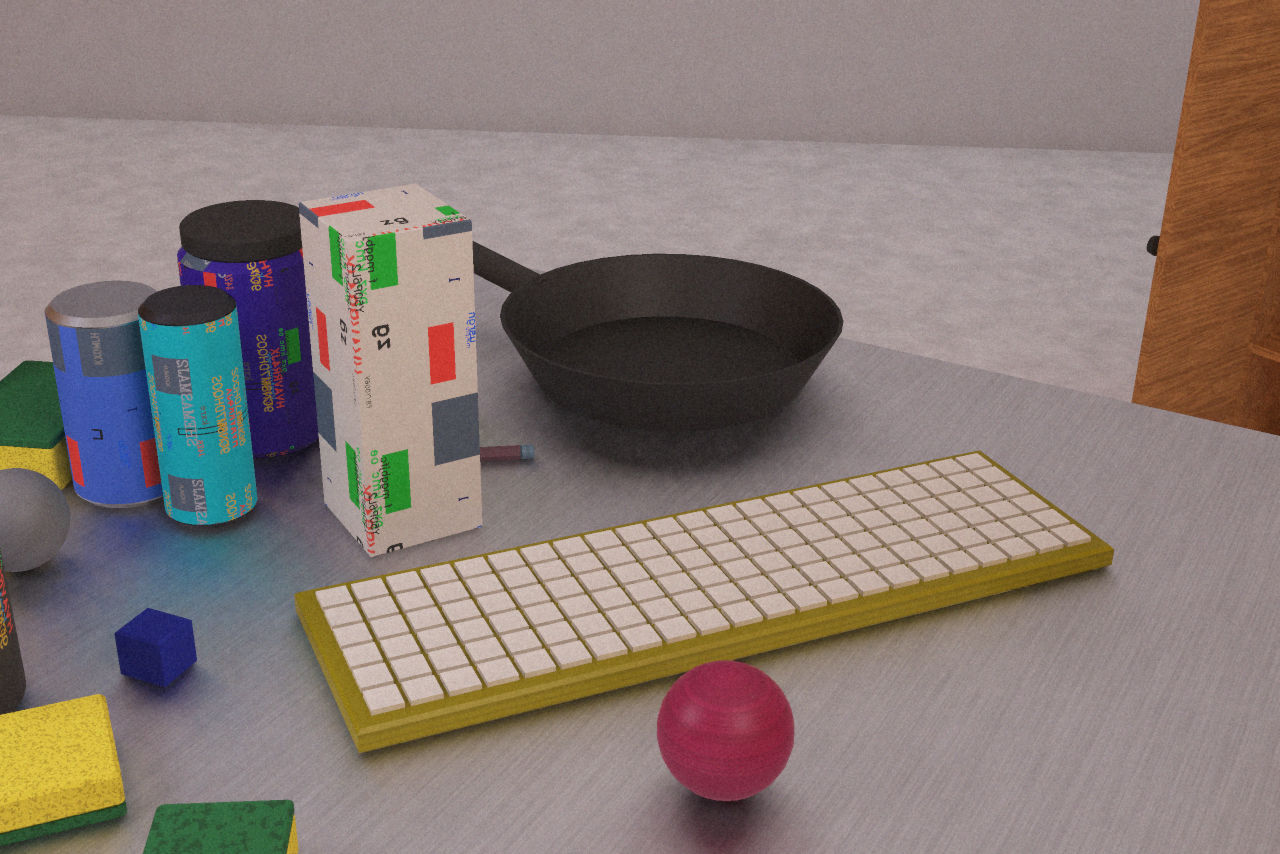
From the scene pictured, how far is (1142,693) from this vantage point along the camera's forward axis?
0.777 meters

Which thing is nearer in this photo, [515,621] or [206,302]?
[515,621]

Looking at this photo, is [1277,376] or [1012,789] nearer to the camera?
[1012,789]

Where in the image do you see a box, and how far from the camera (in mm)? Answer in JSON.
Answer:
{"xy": [394, 364], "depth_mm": 841}

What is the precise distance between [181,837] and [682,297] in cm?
66.1

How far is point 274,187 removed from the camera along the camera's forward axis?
3516 mm

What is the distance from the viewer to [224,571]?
0.867 metres

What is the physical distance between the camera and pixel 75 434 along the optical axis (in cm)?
90.9

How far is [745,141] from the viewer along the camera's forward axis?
389.9 centimetres

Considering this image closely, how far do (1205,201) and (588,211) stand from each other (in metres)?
1.599

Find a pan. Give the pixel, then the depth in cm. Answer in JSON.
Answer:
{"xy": [665, 336], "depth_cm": 116.3}

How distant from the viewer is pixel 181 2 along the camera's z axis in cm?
385.7

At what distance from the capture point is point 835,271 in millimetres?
3089

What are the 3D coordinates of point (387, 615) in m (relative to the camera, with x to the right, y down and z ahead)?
(-0.129, 0.097, 0.801)

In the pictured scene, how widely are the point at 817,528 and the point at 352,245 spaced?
30.2cm

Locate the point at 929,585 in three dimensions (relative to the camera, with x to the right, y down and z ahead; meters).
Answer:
(0.155, 0.085, 0.838)

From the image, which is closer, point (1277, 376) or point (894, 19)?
point (1277, 376)

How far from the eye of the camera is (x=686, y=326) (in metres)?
1.180

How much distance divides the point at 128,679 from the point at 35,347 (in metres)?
2.099
